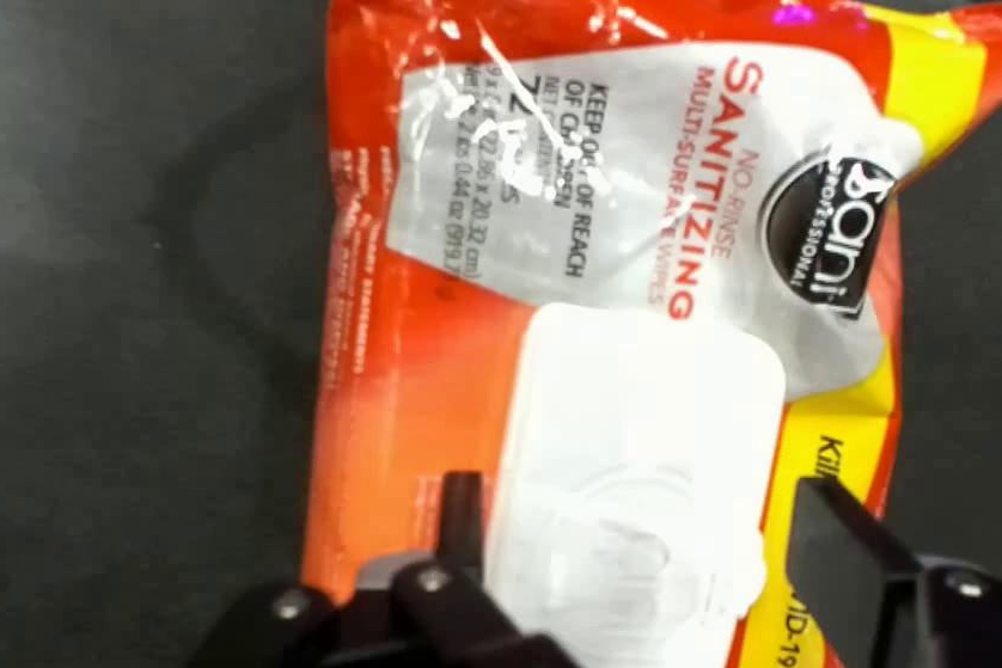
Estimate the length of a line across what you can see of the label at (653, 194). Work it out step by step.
Actual size ≈ 9.9 cm
Edges: (400, 144), (875, 239)
Size in pixels = √((875 − 400)² + (239 − 144)²) = 484 px
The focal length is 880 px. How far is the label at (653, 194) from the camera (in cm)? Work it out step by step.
Distance from the camera = focal length × actual size / size in pixels = 880 × 9.9 / 484 = 18.0 cm
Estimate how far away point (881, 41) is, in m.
0.18
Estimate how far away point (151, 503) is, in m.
0.22
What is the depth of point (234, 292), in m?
0.21
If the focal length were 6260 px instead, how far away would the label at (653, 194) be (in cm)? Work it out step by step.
Distance from the camera = focal length × actual size / size in pixels = 6260 × 9.9 / 484 = 128.0 cm
